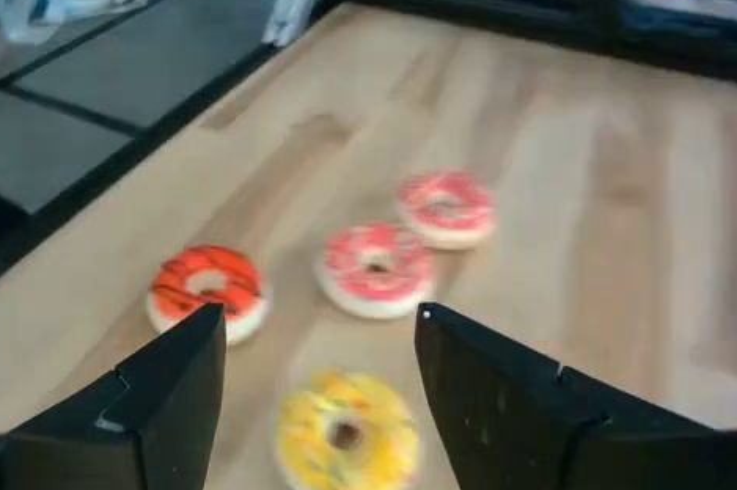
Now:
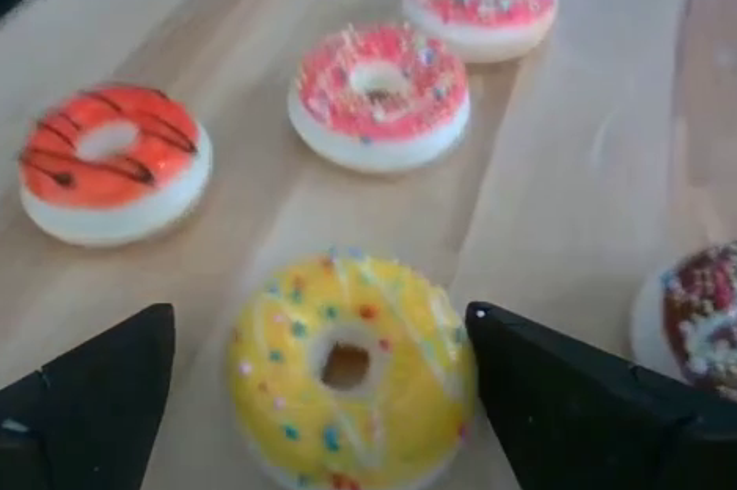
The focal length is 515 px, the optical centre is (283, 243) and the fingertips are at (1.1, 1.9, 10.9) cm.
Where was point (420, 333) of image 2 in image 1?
[389, 421]
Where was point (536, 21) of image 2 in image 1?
[480, 229]
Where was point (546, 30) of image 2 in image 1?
[486, 235]
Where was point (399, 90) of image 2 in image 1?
[389, 267]
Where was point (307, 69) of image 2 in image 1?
[331, 249]
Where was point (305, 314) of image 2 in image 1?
[325, 403]
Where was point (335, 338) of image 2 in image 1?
[341, 418]
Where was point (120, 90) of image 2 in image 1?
[215, 250]
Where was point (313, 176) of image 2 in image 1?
[331, 317]
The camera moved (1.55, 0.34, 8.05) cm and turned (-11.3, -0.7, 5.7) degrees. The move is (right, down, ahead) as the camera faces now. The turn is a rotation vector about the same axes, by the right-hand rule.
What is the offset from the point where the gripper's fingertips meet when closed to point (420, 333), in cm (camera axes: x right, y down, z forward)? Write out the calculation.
Match in image 1: (389, 421)
Lens distortion: small
Without the rotation = (389, 421) rotated by (11.3, 0.7, -5.7) degrees = (402, 303)
Shift in y = 303 - 333 = -30 px
Pixels from centre = 303 - 243 = 60 px
Depth = (focal length * move down - pixels from centre * move ahead) / shift = (515 * 0.34 - 60 * 8.05) / (-30) = (175.1 - 483) / (-30) = -307.9 / (-30) = 10.3 cm
Right of the camera = (x - centre x) * depth / focal length = (420 - 283) * 10.3 / 515 = 2.7 cm
Down from the camera = (y - centre y) * depth / focal length = (333 - 243) * 10.3 / 515 = 1.8 cm
Offset = (right, down, depth) - fingertips = (2.7, 1.8, 10.3) - (1.1, 1.9, 10.9) = (1.6, -0.1, -0.6) cm
Between the fingers? yes
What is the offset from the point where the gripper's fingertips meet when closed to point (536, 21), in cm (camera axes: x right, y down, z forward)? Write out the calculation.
Match in image 1: (480, 229)
Lens distortion: small
Without the rotation = (480, 229) rotated by (11.3, 0.7, -5.7) degrees = (486, 104)
Shift in y = 104 - 21 = 83 px
Pixels from centre = 104 - 243 = -139 px
Depth = (focal length * move down - pixels from centre * move ahead) / shift = (515 * 0.34 - (-139) * 8.05) / 83 = (175.1 - (-1118.95)) / 83 = 1294.05 / 83 = 15.6 cm
Right of the camera: about 7.8 cm
Down from the camera: about -6.9 cm
Offset = (right, down, depth) - fingertips = (7.8, -6.9, 15.6) - (1.1, 1.9, 10.9) = (6.7, -8.8, 4.7) cm
Between the fingers? no
